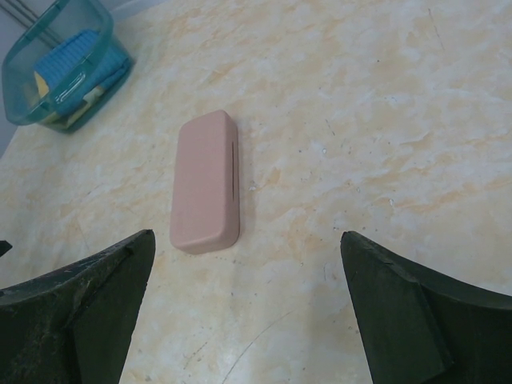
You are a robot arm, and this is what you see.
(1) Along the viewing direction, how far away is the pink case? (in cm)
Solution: 31.0 cm
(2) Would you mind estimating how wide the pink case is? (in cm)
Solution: 7.3 cm
